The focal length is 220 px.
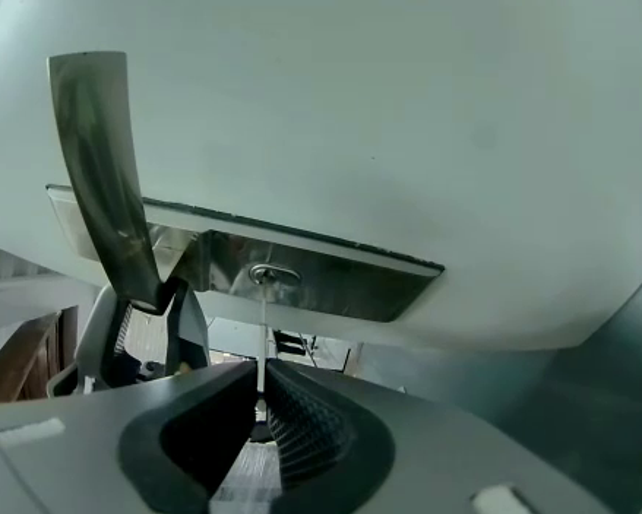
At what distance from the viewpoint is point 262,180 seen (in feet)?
0.385

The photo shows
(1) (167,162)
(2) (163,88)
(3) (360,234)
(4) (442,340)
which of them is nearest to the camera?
(2) (163,88)

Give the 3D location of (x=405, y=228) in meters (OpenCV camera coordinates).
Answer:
(0.056, -0.018, 0.147)

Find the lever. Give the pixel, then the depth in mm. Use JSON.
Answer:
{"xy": [103, 167], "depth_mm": 57}

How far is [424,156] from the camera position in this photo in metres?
0.115

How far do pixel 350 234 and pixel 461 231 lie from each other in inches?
3.14

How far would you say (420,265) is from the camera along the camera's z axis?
0.555 ft

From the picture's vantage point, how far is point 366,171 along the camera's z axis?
119 mm

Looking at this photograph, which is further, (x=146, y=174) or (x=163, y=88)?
(x=146, y=174)

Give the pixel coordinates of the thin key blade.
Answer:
(261, 321)

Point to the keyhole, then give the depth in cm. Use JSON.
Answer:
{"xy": [268, 276], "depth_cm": 15.2}

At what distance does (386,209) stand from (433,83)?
7.2cm

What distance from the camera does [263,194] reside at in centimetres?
12.3

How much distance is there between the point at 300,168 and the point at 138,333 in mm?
3301

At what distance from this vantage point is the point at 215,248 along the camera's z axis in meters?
0.131

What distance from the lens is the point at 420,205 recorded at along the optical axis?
135 mm

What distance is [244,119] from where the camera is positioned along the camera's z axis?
0.309 ft

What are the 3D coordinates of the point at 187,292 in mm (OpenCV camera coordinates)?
(-88, 25, 129)

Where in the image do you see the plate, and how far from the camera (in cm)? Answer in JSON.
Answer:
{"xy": [354, 270], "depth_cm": 15.5}

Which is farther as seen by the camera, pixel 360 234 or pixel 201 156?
pixel 360 234

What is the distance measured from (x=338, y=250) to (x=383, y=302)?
72 mm
